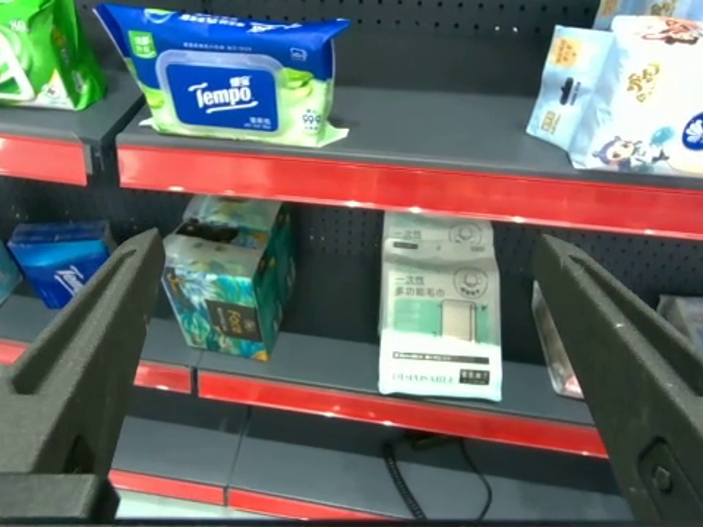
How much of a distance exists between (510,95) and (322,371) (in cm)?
43.7

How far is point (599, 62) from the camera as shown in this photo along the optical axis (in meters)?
0.389

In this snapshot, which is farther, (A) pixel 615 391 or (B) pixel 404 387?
(B) pixel 404 387

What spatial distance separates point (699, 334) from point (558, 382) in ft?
0.774

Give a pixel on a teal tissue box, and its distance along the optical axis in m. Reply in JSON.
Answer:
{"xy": [230, 278], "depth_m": 0.595}

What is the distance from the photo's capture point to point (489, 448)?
3.339 feet

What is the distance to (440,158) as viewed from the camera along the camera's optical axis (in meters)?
0.423

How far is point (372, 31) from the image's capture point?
0.623m

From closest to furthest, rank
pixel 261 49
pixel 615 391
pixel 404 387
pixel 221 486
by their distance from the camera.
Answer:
pixel 615 391 < pixel 261 49 < pixel 404 387 < pixel 221 486

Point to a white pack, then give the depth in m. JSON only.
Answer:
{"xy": [438, 306], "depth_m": 0.708}

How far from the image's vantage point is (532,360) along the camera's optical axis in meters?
0.761

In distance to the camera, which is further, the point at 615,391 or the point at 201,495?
the point at 201,495

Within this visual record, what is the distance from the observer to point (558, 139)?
44.8cm

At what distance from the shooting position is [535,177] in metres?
0.418

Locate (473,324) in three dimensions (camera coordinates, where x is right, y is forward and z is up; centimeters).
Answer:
(17.7, 70.5, -8.8)

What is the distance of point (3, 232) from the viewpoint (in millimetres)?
826

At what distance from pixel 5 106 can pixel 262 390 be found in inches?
18.40

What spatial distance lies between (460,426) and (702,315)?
1.422ft

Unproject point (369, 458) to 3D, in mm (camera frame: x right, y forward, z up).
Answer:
(39, 981, -399)
